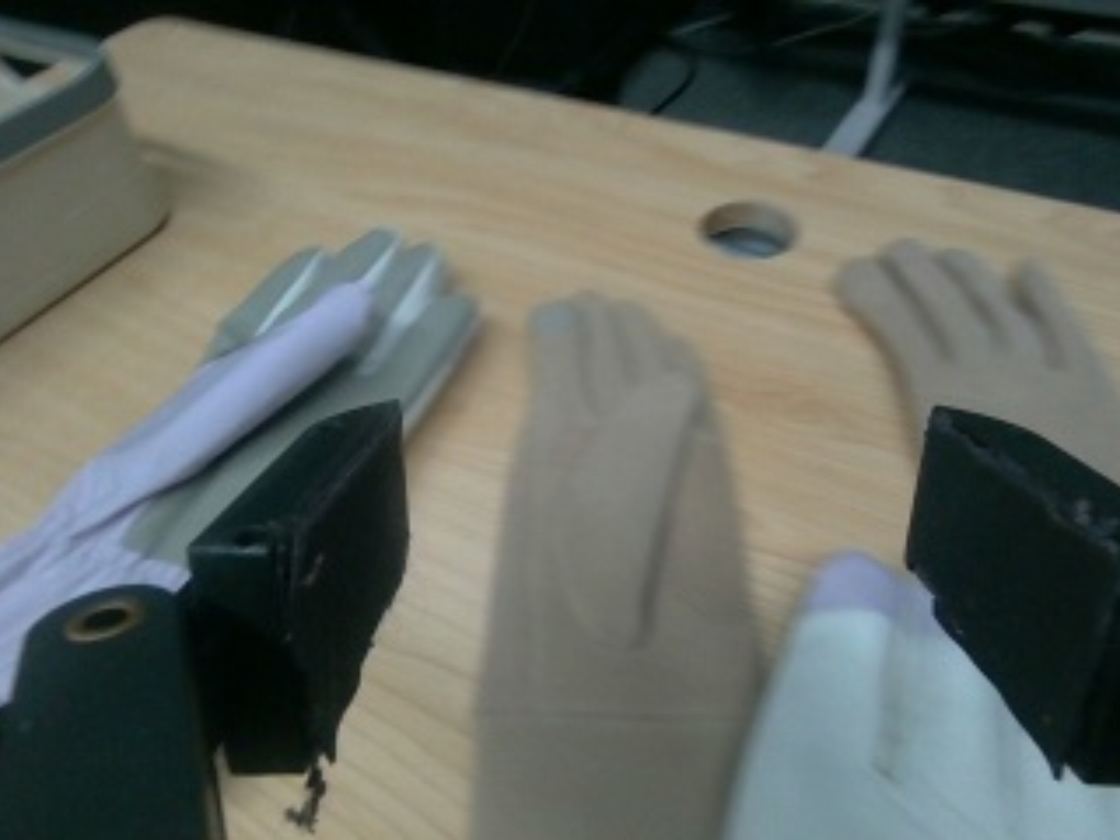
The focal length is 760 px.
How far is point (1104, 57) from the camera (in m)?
1.40
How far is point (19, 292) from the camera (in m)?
0.36
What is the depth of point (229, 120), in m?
0.49
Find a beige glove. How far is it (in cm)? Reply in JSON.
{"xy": [624, 673], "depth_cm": 24.2}
